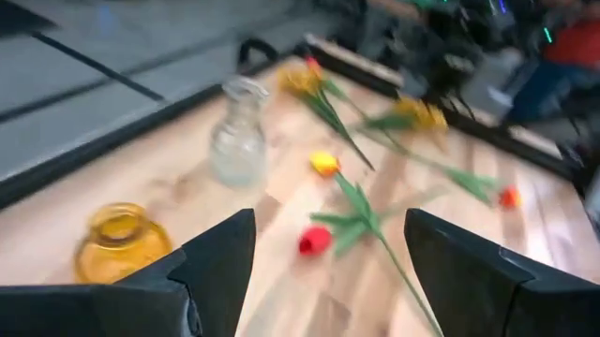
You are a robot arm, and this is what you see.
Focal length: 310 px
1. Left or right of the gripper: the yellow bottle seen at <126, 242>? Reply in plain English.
Confirmed: left.
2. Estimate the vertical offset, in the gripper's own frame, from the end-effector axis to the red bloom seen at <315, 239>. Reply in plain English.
Jog 13 cm down.
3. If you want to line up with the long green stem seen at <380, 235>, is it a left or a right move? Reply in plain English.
Confirmed: right.
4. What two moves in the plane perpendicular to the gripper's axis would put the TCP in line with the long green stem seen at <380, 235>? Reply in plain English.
Move 9 cm right and 17 cm down.
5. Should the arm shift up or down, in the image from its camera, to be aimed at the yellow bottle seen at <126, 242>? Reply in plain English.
Move down in the image.
